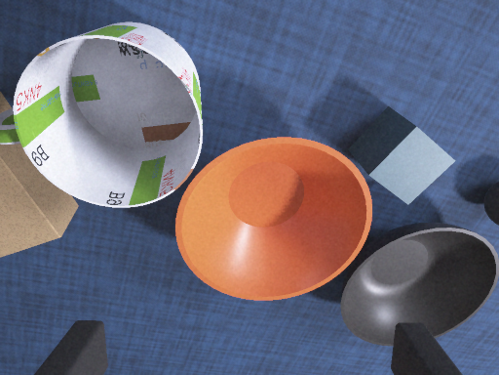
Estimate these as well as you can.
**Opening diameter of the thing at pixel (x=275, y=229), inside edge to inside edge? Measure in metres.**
0.13

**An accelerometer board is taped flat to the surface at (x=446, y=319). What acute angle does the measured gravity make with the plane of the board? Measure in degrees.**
21

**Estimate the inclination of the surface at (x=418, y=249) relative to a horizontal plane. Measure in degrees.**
0

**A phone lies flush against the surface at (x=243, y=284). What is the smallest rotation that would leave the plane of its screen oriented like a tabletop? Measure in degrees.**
61

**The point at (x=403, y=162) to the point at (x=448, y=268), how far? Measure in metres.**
0.16

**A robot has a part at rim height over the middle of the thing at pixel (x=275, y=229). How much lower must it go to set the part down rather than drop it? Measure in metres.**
0.04

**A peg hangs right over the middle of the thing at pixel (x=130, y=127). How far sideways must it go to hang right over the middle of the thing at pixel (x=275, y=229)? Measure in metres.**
0.12

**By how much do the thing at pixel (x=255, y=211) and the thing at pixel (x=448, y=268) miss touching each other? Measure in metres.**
0.02

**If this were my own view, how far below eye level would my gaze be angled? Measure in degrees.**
60

